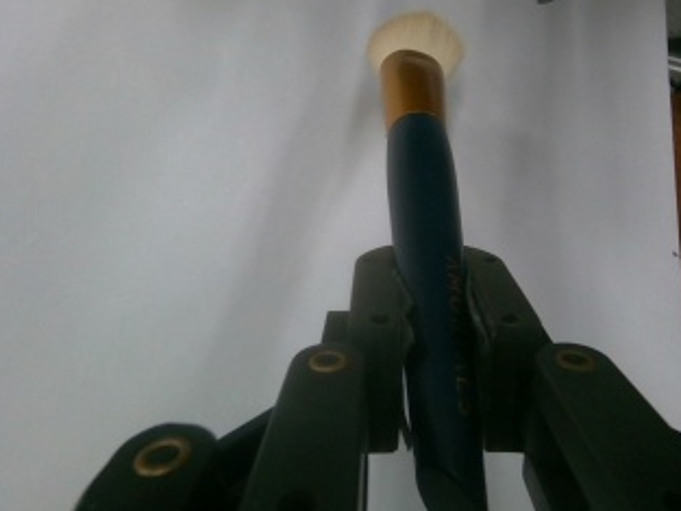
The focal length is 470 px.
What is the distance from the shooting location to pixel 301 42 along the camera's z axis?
216 mm

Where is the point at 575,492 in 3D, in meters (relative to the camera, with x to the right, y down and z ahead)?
(0.031, 0.032, 0.060)

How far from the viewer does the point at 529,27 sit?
23.2 cm

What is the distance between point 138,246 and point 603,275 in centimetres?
17.8

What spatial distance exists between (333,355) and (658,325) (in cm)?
16.2

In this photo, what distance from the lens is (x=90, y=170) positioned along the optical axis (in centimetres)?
18.4

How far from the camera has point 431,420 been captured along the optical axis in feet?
0.256

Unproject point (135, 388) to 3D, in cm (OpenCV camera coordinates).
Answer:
(-6.5, 4.2, 15.6)

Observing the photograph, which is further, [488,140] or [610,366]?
[488,140]

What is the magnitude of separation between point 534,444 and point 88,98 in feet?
0.666

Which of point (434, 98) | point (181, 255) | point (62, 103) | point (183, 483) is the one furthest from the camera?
point (62, 103)

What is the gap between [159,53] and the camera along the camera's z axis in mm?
208

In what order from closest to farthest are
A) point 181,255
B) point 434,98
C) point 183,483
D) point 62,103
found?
point 183,483, point 434,98, point 181,255, point 62,103

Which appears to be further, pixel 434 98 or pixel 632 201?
pixel 632 201

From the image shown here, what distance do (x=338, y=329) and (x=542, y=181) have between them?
14.7cm

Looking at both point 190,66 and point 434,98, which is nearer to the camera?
point 434,98

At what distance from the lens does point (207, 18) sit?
218mm

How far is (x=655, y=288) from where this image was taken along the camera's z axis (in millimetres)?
180

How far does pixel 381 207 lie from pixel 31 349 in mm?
128

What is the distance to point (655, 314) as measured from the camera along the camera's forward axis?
17.6 cm

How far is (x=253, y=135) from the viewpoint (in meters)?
0.195

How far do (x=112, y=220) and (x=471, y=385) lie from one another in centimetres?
14.7

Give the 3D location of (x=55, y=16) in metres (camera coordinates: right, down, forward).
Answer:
(-0.121, -0.102, 0.211)
